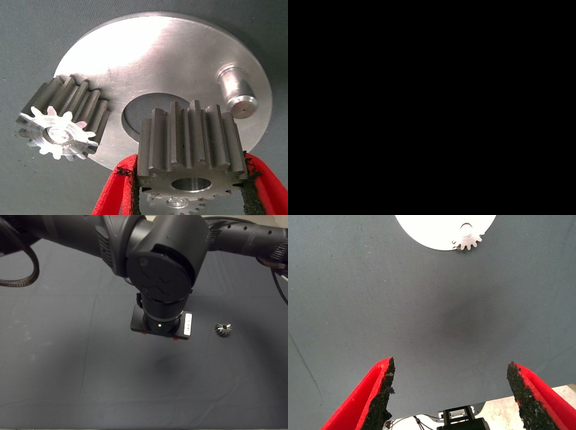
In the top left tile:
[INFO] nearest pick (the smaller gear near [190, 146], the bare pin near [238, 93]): the smaller gear
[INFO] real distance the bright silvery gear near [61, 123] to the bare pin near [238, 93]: 9 cm
